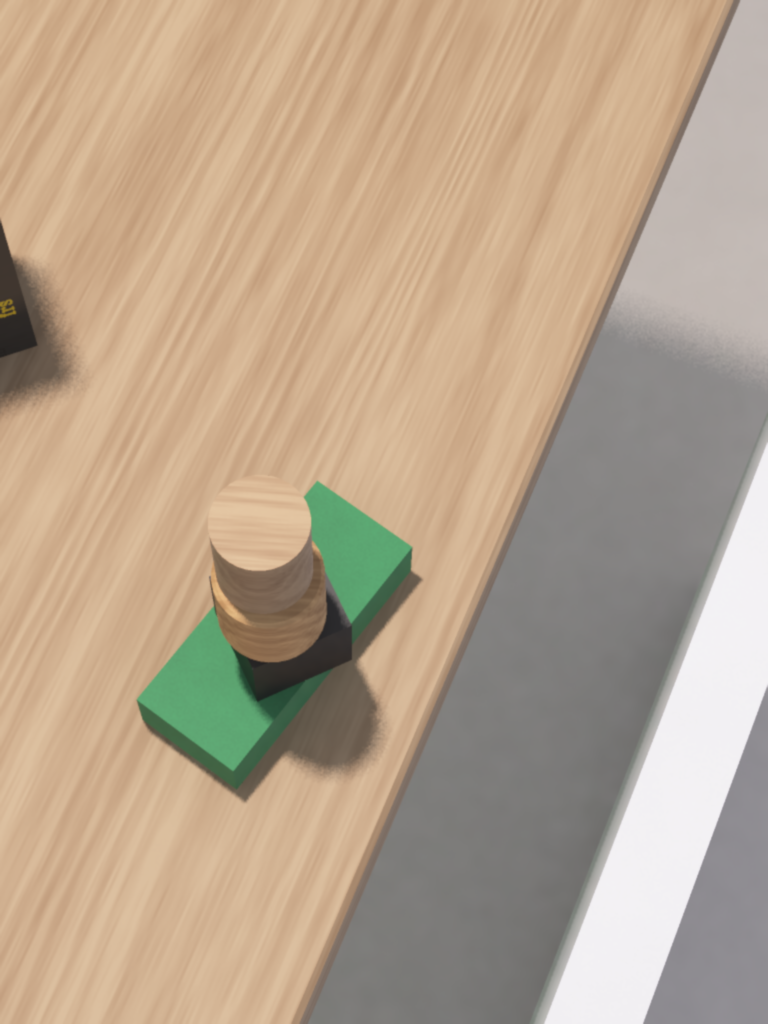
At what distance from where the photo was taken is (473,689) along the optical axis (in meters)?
1.47

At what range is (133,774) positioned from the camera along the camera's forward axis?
67.7cm

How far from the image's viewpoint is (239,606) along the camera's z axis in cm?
60.9

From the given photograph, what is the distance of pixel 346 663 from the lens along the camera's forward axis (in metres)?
0.69

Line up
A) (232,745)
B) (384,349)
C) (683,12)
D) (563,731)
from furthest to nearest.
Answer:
1. (563,731)
2. (683,12)
3. (384,349)
4. (232,745)

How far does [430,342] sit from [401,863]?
750 mm

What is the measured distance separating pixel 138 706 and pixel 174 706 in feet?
0.04

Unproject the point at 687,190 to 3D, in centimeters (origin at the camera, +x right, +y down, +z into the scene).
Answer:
(21.4, -22.7, 161.3)

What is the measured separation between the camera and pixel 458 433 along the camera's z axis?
0.72 m

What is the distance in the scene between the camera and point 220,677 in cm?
66.7

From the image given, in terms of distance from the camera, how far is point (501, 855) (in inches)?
56.37

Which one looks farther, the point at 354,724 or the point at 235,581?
the point at 354,724

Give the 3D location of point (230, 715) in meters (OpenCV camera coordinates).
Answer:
(-0.044, 0.059, 0.663)

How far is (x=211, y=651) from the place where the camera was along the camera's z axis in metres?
0.67

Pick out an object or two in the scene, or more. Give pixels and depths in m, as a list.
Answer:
- cylinder (261, 543): 0.582 m

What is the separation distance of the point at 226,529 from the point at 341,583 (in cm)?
10.0

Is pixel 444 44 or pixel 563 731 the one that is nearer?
pixel 444 44

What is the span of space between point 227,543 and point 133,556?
12.6cm
